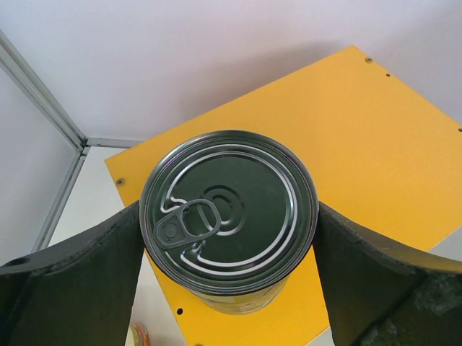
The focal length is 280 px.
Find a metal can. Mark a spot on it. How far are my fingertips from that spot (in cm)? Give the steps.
Where the fingertips would meet: at (229, 208), depth ≈ 14.9 cm
Metal can: at (228, 203), depth ≈ 13.6 cm
Forward = object depth − fingertip depth = 13.6 − 14.9 = -1.3 cm
Right of the fingertips ≈ 0.0 cm
Down from the fingertips ≈ -0.4 cm
Straight-line distance = √(forward² + right² + down²) = √((-1.3)² + 0.0² + (-0.4)²) = 1.4 cm
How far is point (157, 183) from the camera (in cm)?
13.7
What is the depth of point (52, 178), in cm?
69.4
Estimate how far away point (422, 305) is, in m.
0.060
